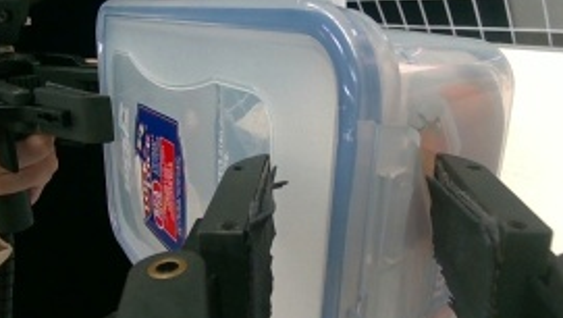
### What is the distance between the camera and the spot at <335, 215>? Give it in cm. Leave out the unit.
9.0

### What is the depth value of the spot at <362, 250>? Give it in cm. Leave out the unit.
9.1

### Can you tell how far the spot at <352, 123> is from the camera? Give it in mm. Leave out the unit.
85

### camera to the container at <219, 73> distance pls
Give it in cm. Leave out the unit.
15.7

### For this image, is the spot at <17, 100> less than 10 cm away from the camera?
no

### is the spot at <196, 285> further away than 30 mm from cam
yes

